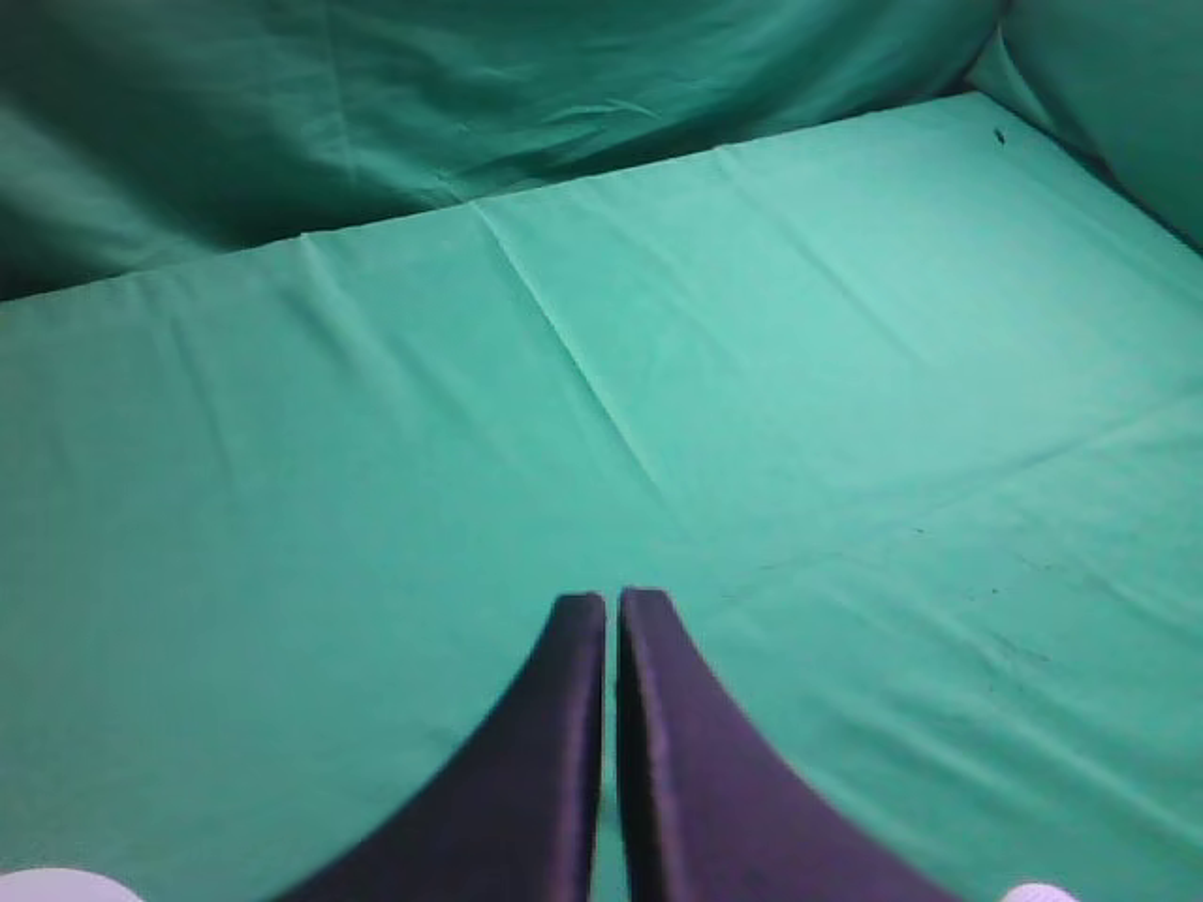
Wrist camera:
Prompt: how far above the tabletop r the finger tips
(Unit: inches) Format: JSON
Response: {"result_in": 13.5}

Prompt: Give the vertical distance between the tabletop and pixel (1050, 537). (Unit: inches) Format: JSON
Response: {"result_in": 0.0}

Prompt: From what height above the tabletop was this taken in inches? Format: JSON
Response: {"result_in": 17.9}

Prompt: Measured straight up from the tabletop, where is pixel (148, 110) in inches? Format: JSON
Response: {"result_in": 3.8}

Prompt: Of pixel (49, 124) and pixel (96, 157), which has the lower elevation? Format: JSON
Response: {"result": "pixel (96, 157)"}

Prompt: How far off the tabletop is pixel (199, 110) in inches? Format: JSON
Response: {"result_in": 3.6}

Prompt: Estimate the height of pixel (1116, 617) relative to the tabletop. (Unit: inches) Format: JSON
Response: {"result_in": 0.0}

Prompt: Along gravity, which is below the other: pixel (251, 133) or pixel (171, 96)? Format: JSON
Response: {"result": "pixel (251, 133)"}

